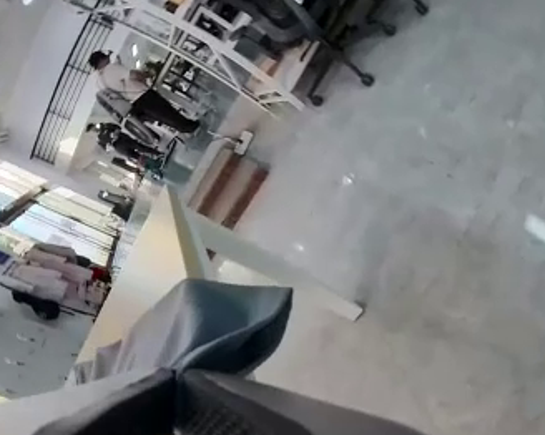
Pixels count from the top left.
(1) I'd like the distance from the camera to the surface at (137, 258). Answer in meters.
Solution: about 0.421 m
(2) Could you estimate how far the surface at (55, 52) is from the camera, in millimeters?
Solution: about 4565 mm
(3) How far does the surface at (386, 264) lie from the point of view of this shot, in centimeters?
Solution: about 89.8 cm
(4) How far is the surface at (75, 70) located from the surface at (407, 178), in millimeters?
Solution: about 8042 mm
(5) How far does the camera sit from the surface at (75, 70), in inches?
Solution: about 198.7 in
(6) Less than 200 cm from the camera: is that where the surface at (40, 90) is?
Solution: nope
